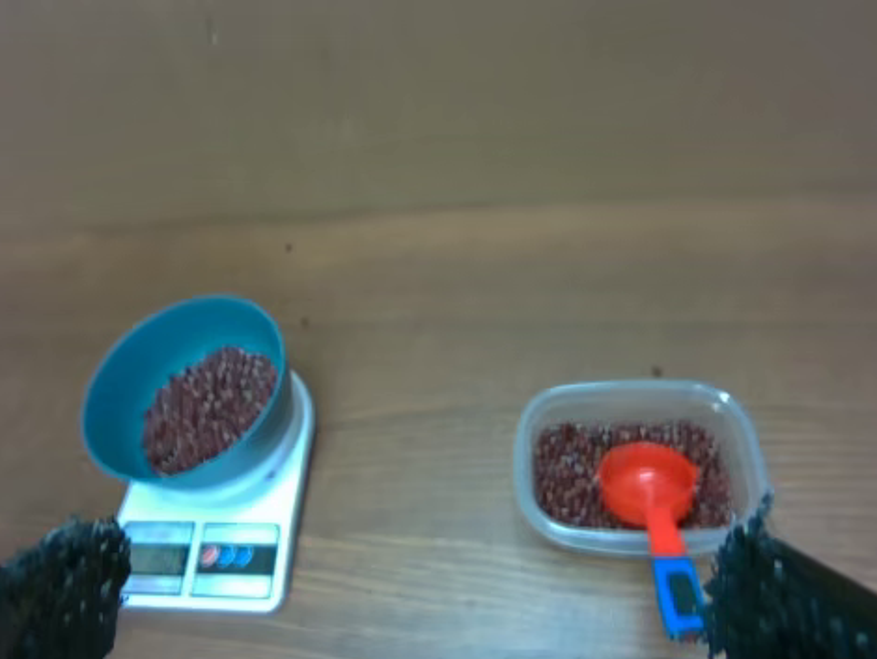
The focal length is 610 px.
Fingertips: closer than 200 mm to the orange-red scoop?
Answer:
nope
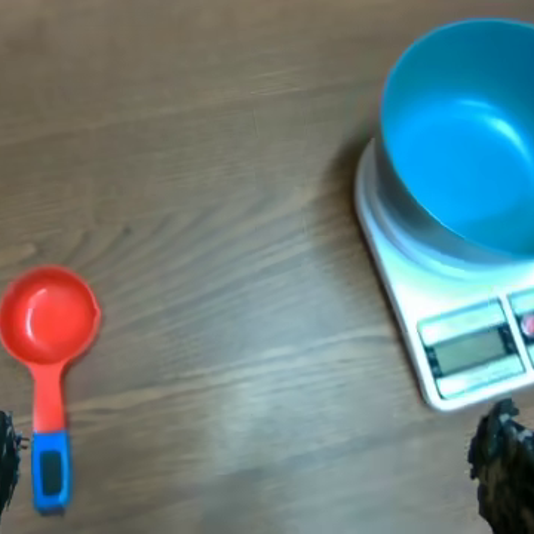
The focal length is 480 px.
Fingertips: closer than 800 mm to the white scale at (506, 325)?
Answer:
yep
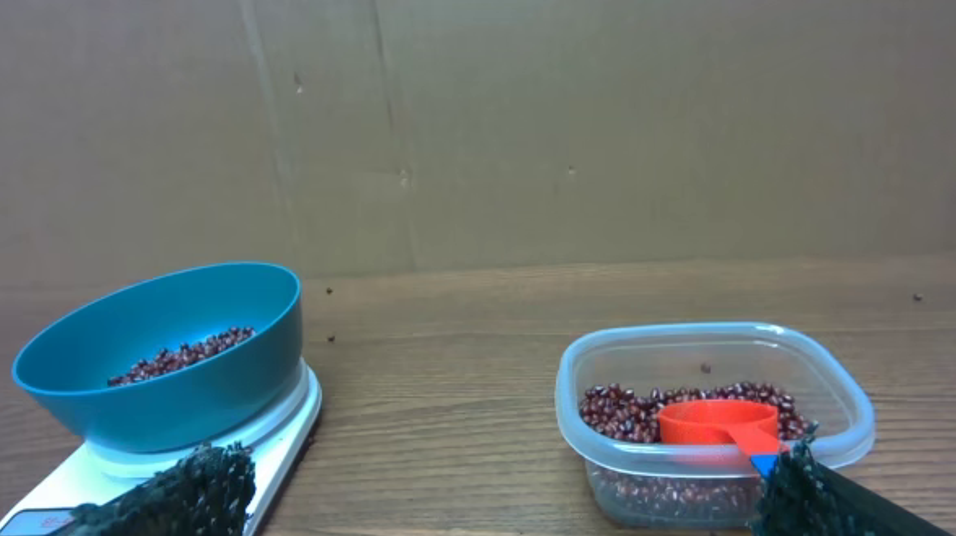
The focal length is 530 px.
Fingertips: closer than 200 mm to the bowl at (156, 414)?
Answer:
nope
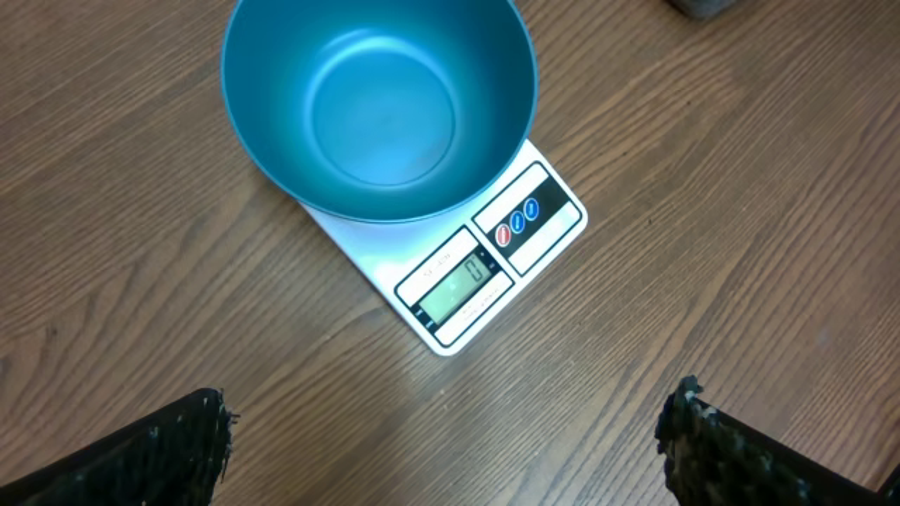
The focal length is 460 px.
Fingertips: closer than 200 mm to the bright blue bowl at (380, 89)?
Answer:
nope
